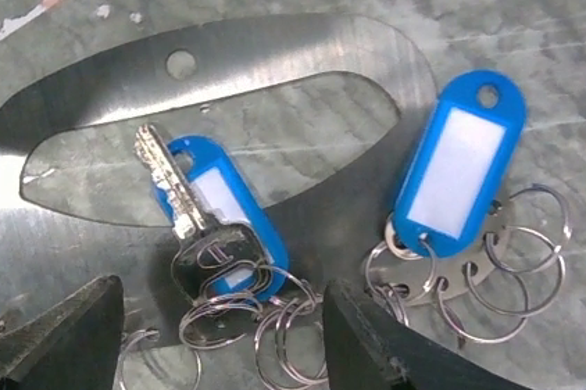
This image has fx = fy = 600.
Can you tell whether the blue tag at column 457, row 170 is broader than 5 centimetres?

no

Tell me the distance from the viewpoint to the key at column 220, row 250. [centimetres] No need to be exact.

Looks like 16 centimetres.

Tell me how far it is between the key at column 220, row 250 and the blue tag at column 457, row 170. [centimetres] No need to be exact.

Around 6 centimetres, point to point.

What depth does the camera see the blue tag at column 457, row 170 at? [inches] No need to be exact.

Around 6 inches.

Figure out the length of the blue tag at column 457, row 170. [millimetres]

Maybe 49 millimetres.

